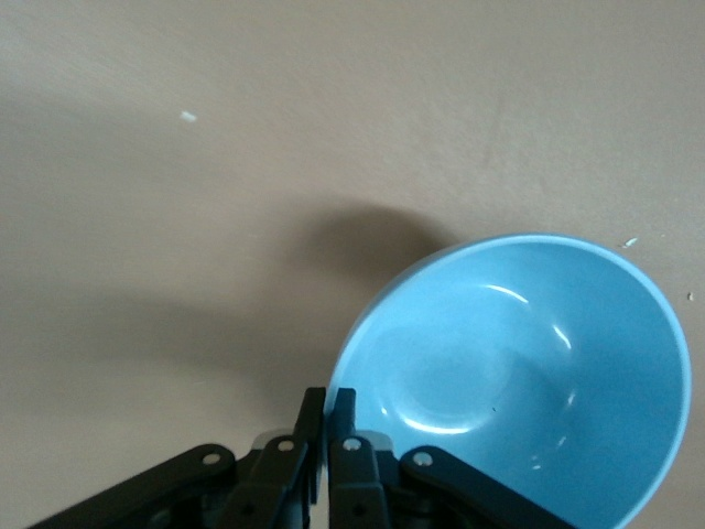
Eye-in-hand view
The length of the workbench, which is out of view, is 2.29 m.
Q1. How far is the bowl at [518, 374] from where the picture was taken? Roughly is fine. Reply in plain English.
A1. The distance from the camera to the bowl at [518, 374] is 0.19 m.

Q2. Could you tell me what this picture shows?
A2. A black robotic gripper is at the rim of a glossy blue bowl on a plain beige-grey surface with a few small white specks.

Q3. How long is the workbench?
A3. The workbench is 2.29 m long.

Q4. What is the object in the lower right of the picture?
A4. It is a light blue bowl.

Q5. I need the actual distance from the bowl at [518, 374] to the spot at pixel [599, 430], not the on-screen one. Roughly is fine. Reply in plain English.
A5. The real-world distance between the bowl at [518, 374] and the spot at pixel [599, 430] is approximately 0.04 m.

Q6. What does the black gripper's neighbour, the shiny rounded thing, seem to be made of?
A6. It looks like glazed ceramic or a smooth, glossy plastic.

